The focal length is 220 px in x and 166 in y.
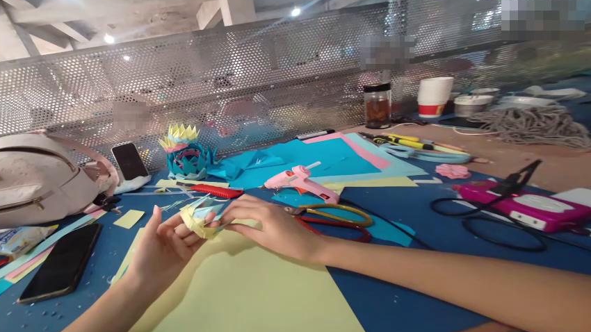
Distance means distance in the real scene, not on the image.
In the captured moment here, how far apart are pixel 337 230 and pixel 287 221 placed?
0.418ft

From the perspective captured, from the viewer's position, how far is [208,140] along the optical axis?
776 mm

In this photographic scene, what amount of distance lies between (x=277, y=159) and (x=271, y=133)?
25.3cm

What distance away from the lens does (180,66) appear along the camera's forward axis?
20.145 feet

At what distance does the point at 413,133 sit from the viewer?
843 millimetres

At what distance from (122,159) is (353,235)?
7.294 ft

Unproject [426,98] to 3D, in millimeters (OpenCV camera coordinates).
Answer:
(416, -315, 947)

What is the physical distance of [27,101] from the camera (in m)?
1.198

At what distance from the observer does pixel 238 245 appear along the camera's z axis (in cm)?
37.7

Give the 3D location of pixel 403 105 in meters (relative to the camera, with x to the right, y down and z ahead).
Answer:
(0.397, -0.327, 1.066)

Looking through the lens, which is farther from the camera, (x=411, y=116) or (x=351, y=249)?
(x=411, y=116)

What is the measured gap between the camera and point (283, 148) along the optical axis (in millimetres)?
707

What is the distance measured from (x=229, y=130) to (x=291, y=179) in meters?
0.519

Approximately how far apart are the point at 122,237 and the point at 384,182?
1.770ft

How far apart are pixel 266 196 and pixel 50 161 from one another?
487mm

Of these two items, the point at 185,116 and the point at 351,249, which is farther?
the point at 185,116

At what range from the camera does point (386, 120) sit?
0.899 metres

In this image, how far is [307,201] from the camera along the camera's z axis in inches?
19.33

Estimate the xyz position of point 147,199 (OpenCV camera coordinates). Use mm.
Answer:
(-344, 123, 467)

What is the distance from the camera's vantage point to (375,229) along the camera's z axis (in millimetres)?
435
